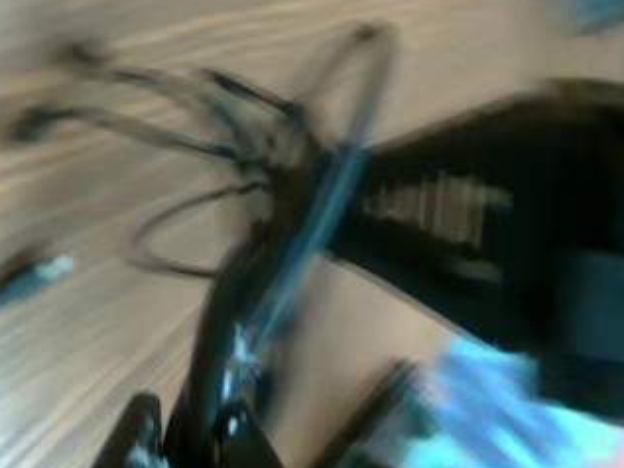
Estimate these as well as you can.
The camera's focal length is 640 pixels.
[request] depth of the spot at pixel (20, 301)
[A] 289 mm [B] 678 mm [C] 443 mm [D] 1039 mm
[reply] A
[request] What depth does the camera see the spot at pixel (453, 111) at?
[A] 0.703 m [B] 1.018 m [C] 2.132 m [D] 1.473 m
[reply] A
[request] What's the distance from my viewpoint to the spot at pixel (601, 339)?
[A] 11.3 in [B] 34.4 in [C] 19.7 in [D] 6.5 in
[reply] D
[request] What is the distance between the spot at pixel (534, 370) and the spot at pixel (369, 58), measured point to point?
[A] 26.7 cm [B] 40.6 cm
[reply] B
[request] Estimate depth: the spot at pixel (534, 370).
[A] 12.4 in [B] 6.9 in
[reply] B
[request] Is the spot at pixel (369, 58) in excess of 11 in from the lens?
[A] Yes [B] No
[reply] A
